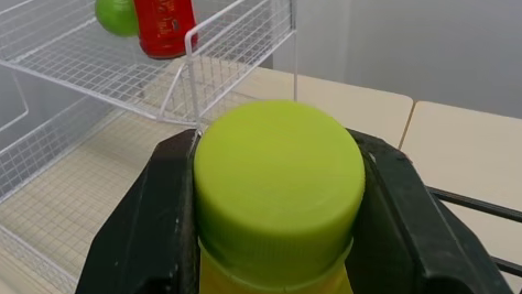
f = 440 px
Is the green cap at (279, 167)'s width bigger than 14 millimeters?
A: Yes
B: No
Answer: A
